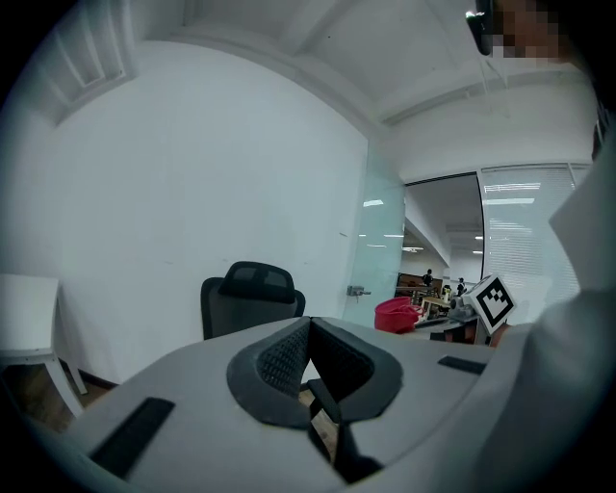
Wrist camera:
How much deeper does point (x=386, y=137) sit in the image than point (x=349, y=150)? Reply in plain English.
26.2 inches more distance.
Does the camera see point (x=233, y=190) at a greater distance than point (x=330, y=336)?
Yes
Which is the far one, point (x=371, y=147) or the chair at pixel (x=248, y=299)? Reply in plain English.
Point (x=371, y=147) sits farther back.
